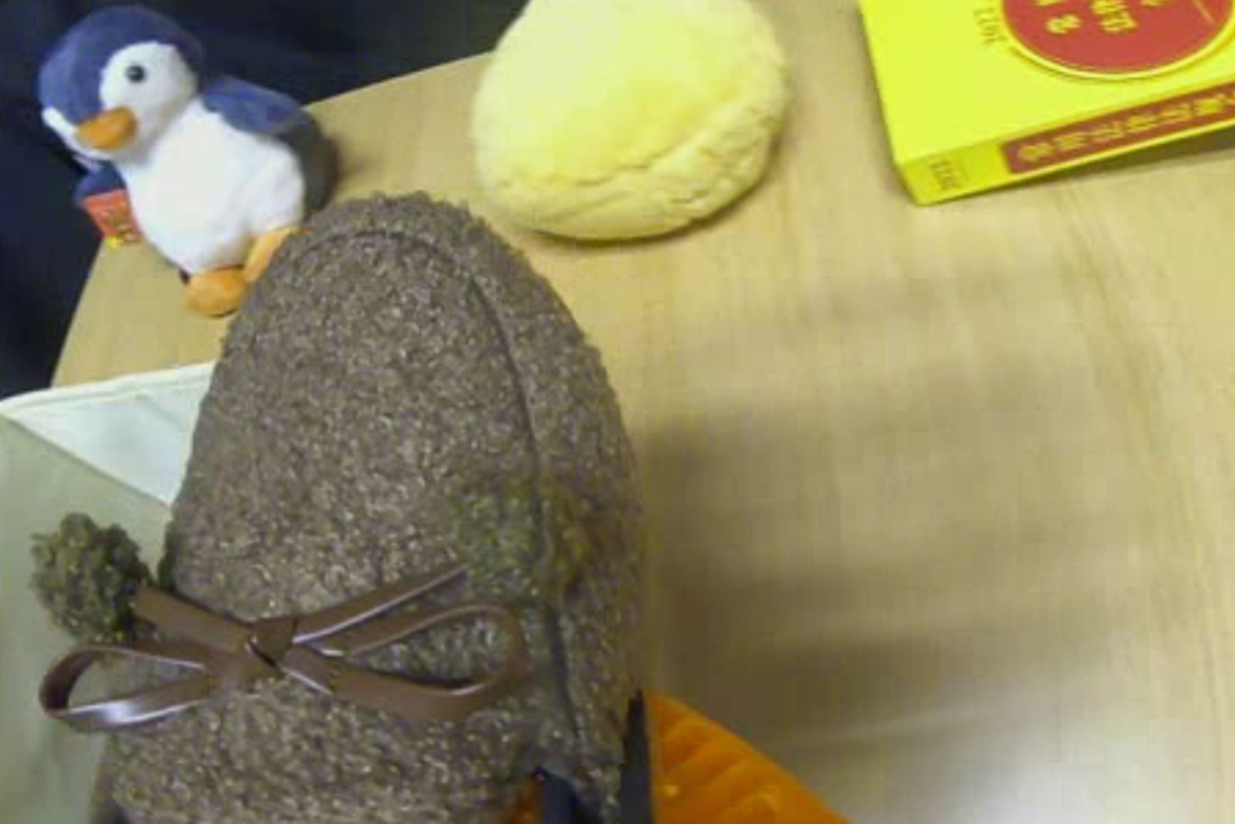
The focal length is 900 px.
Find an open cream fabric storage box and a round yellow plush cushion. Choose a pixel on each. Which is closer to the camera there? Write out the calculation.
Open cream fabric storage box: pixel (4, 632), depth ≈ 31.3 cm
Round yellow plush cushion: pixel (629, 97), depth ≈ 40.8 cm
Depths: 31.3 < 40.8
Closer: open cream fabric storage box
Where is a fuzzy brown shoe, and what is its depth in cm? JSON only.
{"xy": [390, 522], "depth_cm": 13.0}
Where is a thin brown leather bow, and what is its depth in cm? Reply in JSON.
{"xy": [274, 654], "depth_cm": 11.6}
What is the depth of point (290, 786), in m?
0.101
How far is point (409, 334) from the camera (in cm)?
14.9
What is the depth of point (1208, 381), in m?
0.348
